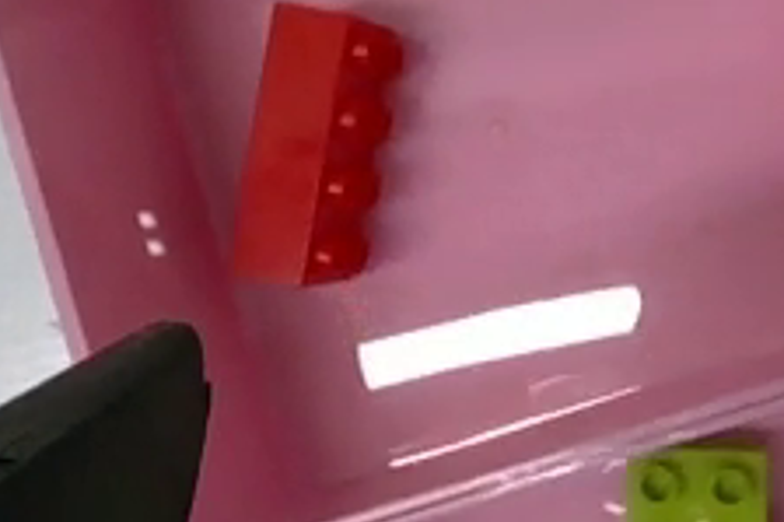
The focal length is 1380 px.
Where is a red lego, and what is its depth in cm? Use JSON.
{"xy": [320, 124], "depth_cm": 30.6}
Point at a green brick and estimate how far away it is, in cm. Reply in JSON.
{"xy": [701, 492], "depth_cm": 30.4}
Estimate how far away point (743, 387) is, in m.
0.275
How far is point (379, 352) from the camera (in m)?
0.336
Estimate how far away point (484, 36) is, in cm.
33.3
